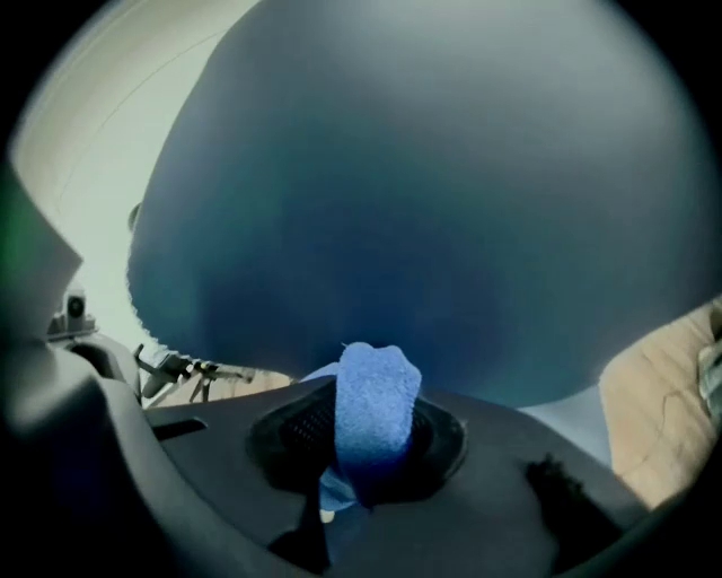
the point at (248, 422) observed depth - 5.4 centimeters.
